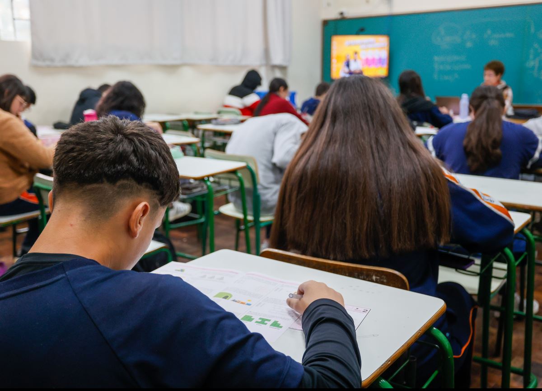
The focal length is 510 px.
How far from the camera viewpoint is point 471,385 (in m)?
2.11

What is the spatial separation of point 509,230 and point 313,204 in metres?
0.63

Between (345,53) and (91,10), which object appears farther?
(345,53)

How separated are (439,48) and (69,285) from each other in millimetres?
8132

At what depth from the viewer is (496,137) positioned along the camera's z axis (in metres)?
2.68

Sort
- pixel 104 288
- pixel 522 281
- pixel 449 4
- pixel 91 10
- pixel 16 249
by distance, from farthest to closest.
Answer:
pixel 449 4, pixel 91 10, pixel 16 249, pixel 522 281, pixel 104 288

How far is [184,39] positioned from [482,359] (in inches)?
243

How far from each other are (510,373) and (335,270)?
3.31 ft

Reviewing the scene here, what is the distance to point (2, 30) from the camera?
530 cm

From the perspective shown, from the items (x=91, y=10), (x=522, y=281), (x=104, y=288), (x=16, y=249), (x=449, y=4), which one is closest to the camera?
(x=104, y=288)

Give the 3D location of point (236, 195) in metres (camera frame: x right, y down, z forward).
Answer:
(-0.21, 0.00, 3.18)

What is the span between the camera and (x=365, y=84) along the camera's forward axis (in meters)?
1.53

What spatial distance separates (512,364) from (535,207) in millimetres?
749

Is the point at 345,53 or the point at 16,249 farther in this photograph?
the point at 345,53

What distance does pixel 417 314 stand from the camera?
43.0 inches

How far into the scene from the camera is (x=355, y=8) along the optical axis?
869cm

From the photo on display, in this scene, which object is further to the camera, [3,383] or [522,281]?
[522,281]

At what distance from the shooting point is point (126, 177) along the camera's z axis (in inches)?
29.6

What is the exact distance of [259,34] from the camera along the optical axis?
318 inches

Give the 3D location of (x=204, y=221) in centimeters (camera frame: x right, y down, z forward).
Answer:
(-44, 17, 339)

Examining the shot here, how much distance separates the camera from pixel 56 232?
73 centimetres

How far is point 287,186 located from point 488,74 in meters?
5.18

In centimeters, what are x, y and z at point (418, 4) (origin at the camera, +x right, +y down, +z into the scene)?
(229, -298, 801)
